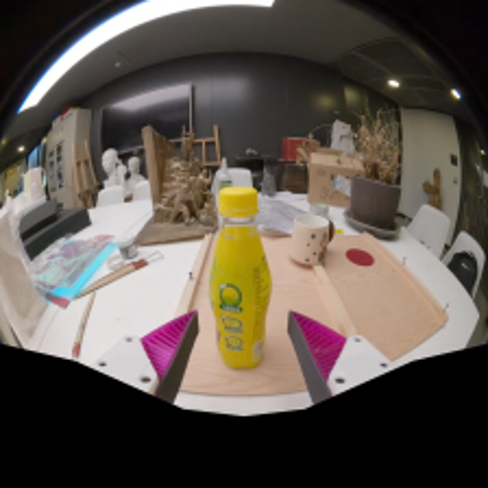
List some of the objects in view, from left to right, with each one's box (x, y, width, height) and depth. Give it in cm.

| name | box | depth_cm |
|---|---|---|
| paintbrush | [76, 253, 87, 45] | 42.4 |
| white chair | [96, 185, 28, 22] | 150.7 |
| white plaster bust | [102, 148, 24, 39] | 191.8 |
| white plaster bust | [126, 157, 20, 39] | 200.3 |
| white chair | [133, 181, 17, 19] | 137.4 |
| wooden board | [181, 237, 152, 159] | 37.8 |
| yellow plastic bottle | [209, 187, 63, 181] | 15.5 |
| white chair | [211, 168, 42, 26] | 181.2 |
| cardboard box | [281, 137, 39, 24] | 193.6 |
| white spotted mug | [290, 213, 45, 53] | 39.0 |
| cardboard box | [307, 152, 57, 55] | 85.0 |
| gray plant pot | [351, 176, 50, 55] | 55.0 |

